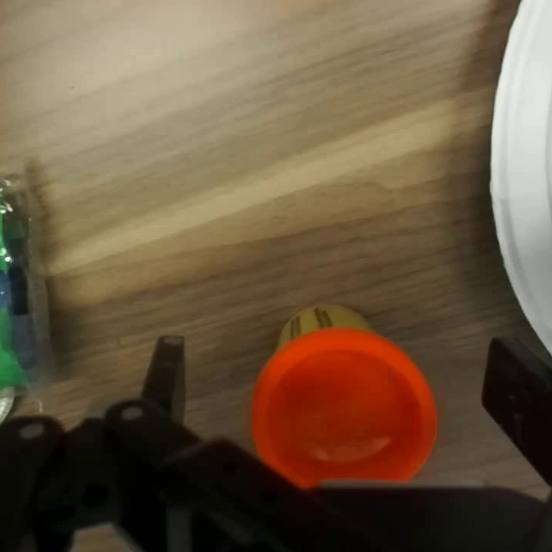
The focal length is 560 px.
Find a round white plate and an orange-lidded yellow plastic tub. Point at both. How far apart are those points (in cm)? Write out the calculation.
Round white plate: at (527, 146), depth: about 16.4 cm
Orange-lidded yellow plastic tub: at (343, 409), depth: about 15.7 cm
Gap in the image plane: about 9.3 cm
Depth gap = 16.4 - 15.7 = 0.7 cm
Distance = sqrt(gap in the image plane^2 + depth gap^2) = sqrt(9.3^2 + 0.7^2) = 9.3 cm
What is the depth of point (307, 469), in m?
0.16
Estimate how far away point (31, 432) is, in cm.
10.5
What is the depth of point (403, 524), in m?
0.09
